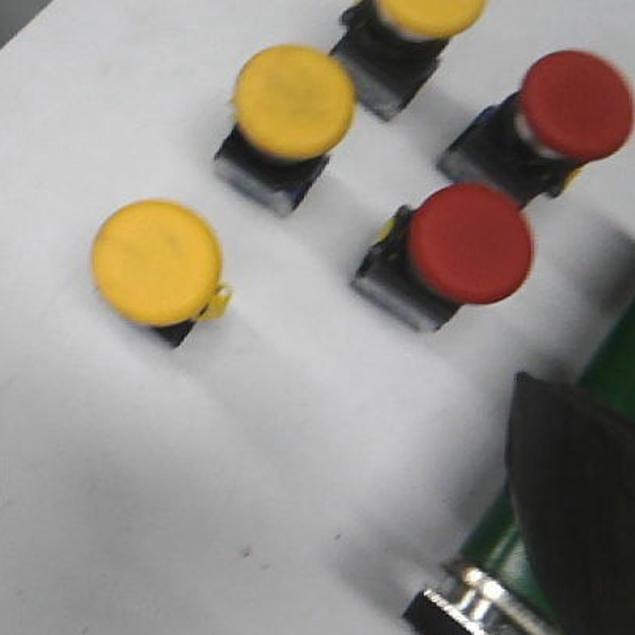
### Assuming the red button at (467, 238) stays put, should the yellow button at (292, 89) be carried down or up in the picture to reach it?
down

### Would the yellow button at (292, 89) turn out narrow enough for fingers spreading to 60 millimeters? Return a boolean.
true

### The red button at (467, 238) doesn't move. Which way, right or left, does the yellow button at (292, 89) need to travel in the image to reach it?
right

### Would the red button at (467, 238) be too wide for fingers opened to 23 millimeters? Return a boolean.
true

